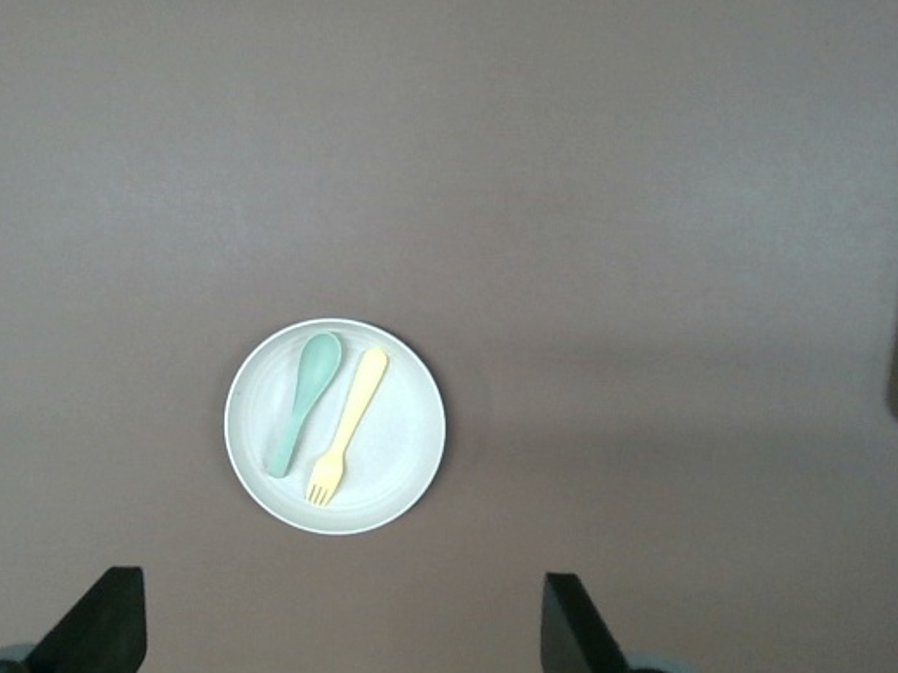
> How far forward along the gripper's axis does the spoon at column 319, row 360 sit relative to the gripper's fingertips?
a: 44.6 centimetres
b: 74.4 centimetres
a
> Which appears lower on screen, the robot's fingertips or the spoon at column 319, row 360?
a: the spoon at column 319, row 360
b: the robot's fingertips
b
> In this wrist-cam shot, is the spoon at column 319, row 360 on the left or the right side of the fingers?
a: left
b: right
a
